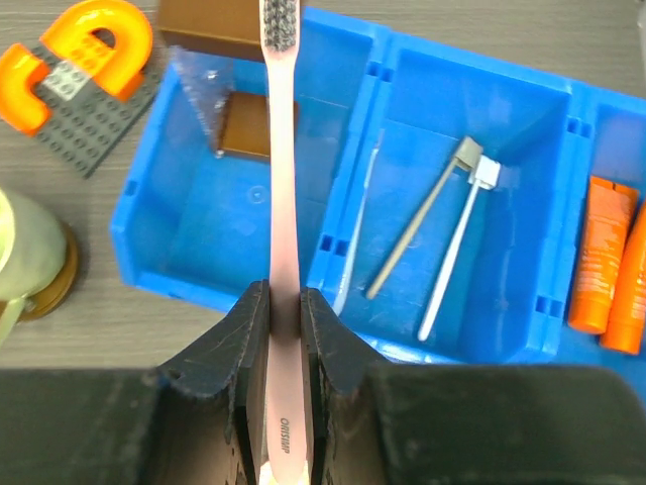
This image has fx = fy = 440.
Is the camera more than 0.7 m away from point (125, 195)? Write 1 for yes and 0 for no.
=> 0
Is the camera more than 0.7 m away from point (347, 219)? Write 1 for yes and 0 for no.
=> 0
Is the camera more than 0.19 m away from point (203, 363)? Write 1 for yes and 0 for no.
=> 0
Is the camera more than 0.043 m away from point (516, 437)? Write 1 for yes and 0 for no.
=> 0
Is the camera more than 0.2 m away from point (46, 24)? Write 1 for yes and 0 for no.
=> 1
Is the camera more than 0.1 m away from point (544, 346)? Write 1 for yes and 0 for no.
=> 1
